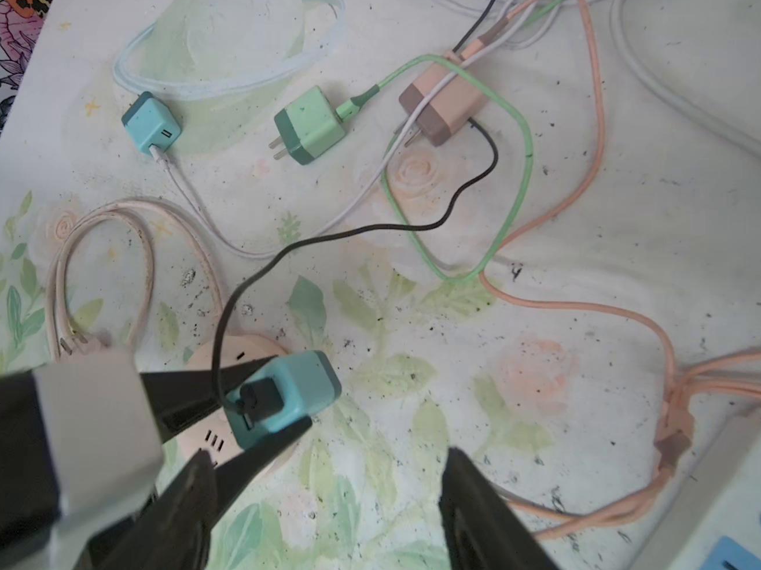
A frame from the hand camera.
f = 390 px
The distance separating the plug from the fingertips is 75 millimetres.
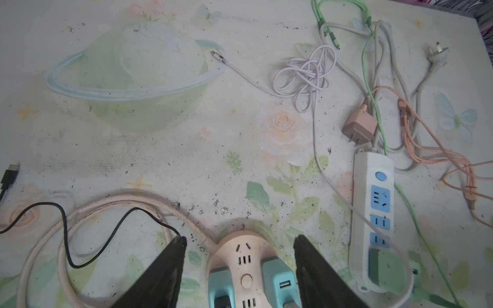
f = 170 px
The distance separating the round socket hub at (240, 253) from the fingertips is 148 millimetres.
